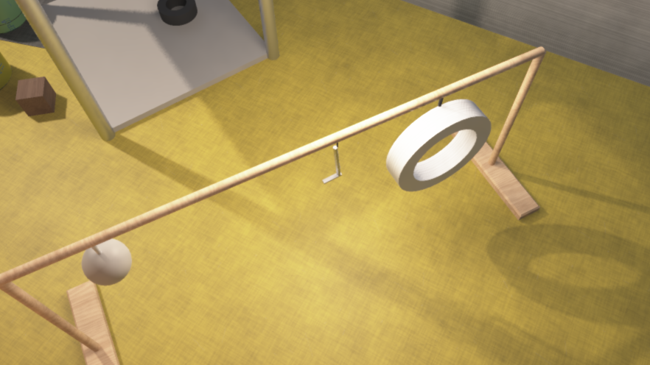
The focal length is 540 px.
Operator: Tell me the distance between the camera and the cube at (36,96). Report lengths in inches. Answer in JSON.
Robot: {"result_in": 28.8}
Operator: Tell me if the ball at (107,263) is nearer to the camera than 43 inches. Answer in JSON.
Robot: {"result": true}
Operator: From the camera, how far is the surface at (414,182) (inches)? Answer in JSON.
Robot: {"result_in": 22.3}
